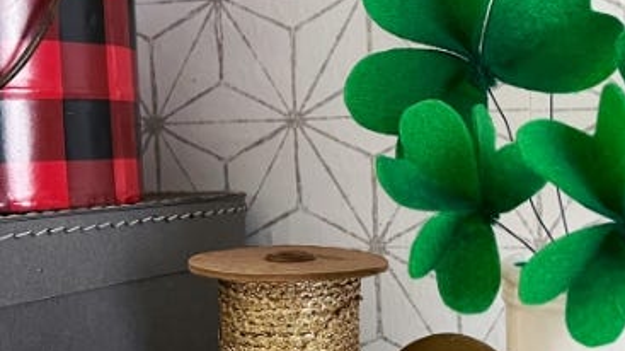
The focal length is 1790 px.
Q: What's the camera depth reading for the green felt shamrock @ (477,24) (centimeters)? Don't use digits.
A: sixty centimetres
